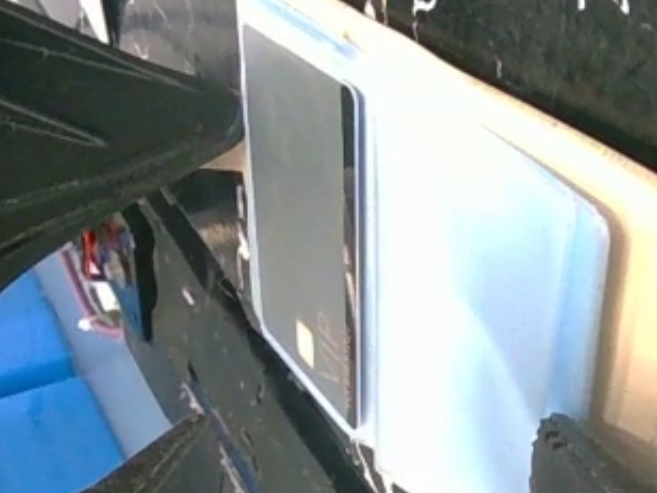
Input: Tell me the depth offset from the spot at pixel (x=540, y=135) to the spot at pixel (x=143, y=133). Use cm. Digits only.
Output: 9.4
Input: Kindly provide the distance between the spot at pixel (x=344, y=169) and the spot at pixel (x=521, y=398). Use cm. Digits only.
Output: 6.3
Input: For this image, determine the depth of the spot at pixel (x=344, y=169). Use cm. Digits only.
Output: 19.2
